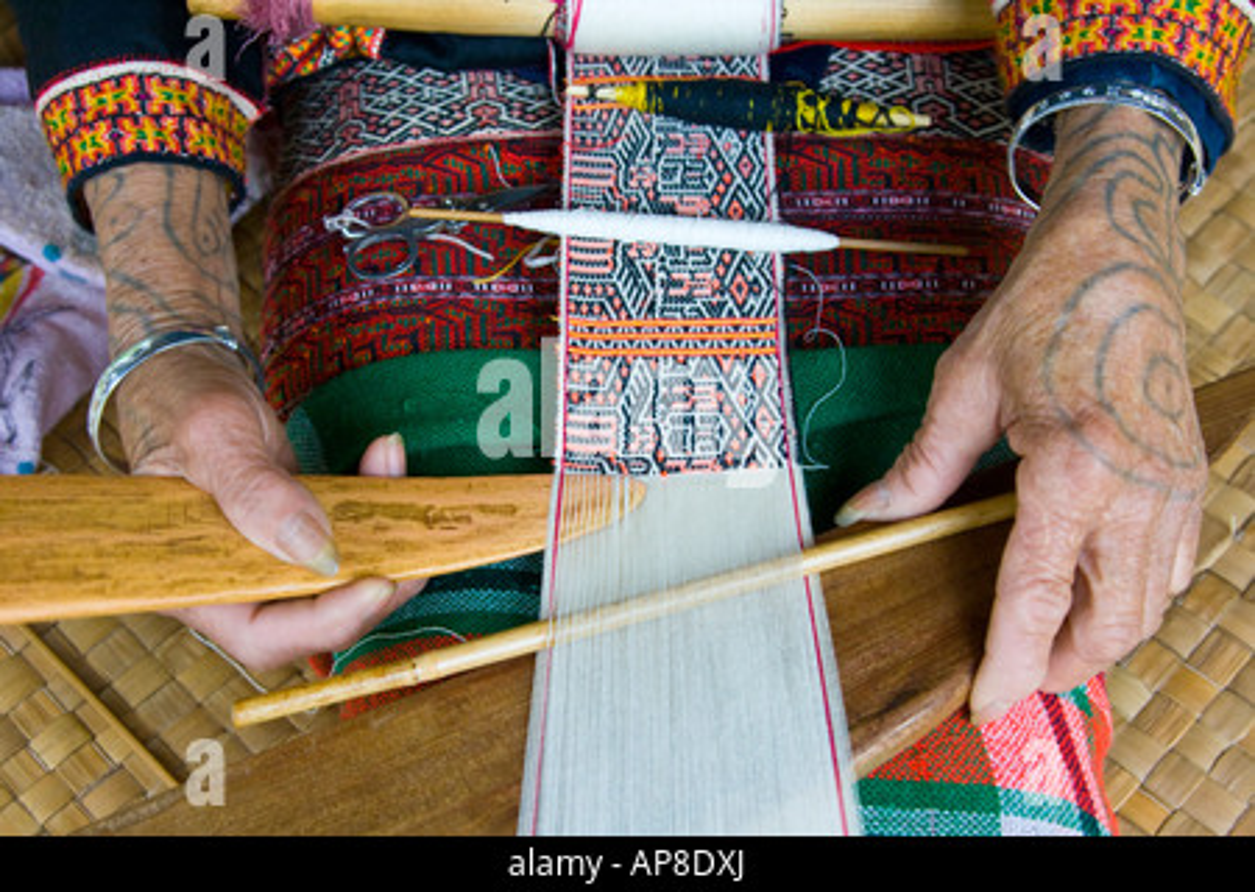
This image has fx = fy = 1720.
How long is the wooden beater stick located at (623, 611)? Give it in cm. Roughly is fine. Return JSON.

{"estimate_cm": 28}

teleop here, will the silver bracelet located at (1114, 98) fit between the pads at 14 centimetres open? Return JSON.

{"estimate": true}

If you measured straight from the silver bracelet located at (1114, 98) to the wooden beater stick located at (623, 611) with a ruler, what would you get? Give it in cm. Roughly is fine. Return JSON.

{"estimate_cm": 28}

